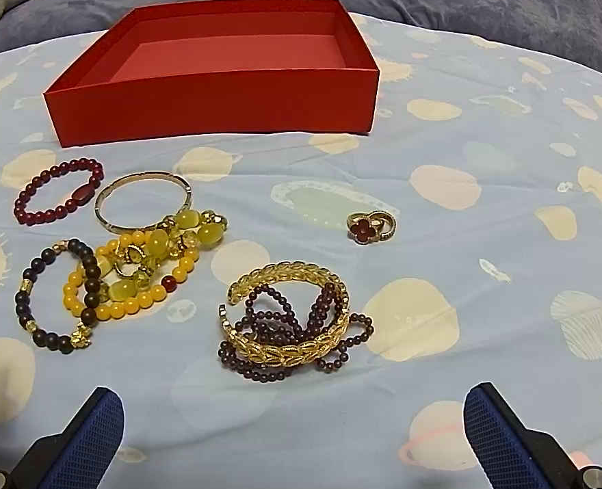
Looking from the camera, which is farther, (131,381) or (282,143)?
(282,143)

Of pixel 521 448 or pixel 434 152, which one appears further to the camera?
pixel 434 152

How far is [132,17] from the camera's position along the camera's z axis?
0.41 metres

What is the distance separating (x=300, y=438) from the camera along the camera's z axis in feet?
0.49

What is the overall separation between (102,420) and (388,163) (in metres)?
0.23

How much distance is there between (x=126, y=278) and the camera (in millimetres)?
201

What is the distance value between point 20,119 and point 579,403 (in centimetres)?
47.7

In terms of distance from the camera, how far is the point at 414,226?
23.5 cm

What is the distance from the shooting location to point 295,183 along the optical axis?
25.7 centimetres

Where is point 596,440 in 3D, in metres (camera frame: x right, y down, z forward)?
(0.135, 0.085, 0.142)

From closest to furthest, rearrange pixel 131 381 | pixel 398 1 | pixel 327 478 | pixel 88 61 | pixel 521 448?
pixel 521 448 → pixel 327 478 → pixel 131 381 → pixel 88 61 → pixel 398 1

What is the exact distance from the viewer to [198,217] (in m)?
0.23

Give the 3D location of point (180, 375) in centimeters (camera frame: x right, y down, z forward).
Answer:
(-5.0, 5.4, 16.7)

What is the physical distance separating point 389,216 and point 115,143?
0.20 metres

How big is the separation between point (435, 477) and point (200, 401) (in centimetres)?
9.7

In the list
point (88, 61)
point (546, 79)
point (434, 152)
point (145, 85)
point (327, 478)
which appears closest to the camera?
point (327, 478)

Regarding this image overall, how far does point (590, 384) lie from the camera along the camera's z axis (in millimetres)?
162

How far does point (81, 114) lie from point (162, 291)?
0.555 feet

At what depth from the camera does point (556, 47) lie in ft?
2.88

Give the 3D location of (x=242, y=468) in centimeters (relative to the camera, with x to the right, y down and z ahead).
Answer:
(-2.1, 8.2, 13.9)

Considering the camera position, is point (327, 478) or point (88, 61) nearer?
point (327, 478)

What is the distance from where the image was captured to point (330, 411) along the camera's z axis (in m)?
0.16

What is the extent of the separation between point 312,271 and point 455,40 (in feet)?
1.51
